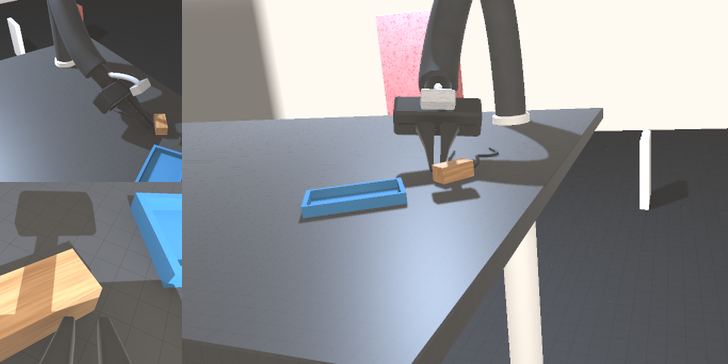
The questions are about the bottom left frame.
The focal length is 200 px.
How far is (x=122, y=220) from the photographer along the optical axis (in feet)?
0.568

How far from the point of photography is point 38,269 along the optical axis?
9.9 centimetres

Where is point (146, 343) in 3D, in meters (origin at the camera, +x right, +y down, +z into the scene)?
(0.031, 0.040, 0.112)

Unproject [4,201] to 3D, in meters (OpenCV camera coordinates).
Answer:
(-0.074, -0.061, 0.166)

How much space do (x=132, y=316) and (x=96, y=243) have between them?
0.203 feet

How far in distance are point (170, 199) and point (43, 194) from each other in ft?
0.373

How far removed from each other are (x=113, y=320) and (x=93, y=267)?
0.040 metres

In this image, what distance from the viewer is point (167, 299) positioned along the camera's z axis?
13.1cm

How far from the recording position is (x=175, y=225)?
0.174 metres

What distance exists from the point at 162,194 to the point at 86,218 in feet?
0.233

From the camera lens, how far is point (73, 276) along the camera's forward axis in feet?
0.328

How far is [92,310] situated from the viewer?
0.117 meters

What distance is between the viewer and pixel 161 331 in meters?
0.117

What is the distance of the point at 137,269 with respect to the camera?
0.468 ft

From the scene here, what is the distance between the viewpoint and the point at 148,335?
115 mm

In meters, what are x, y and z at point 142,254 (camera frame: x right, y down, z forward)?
(0.039, -0.014, 0.152)

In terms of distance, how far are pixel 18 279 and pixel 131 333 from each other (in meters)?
0.069
